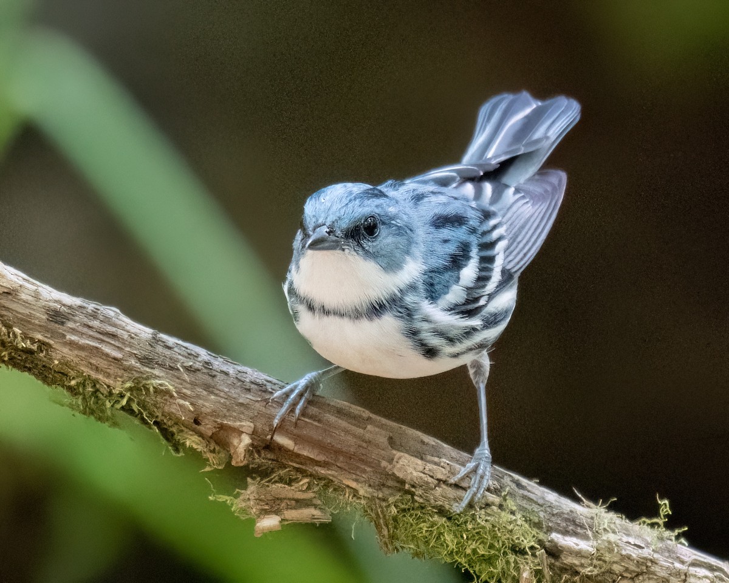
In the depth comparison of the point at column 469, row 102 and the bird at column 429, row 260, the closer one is the bird at column 429, row 260.
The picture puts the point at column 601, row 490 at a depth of 6.9 inches.
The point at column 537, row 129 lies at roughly 6.7 inches from the camera.
